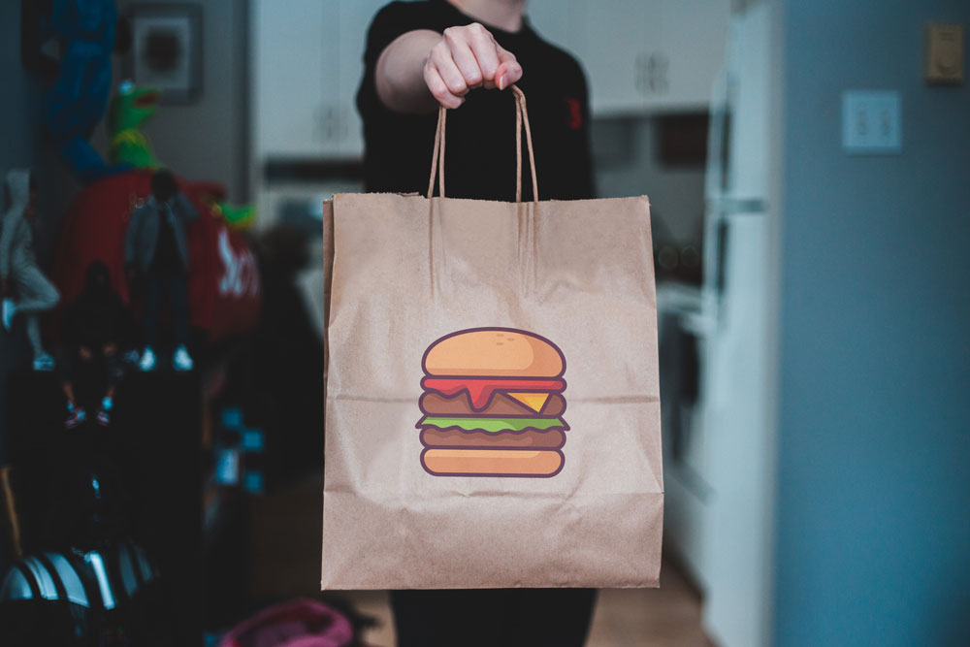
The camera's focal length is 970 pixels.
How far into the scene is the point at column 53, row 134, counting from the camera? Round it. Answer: 122 cm.
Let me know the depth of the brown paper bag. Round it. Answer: 91 cm.
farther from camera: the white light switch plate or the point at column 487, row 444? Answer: The white light switch plate.
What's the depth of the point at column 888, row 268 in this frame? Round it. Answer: 164 cm.
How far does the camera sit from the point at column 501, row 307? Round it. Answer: 92 cm.
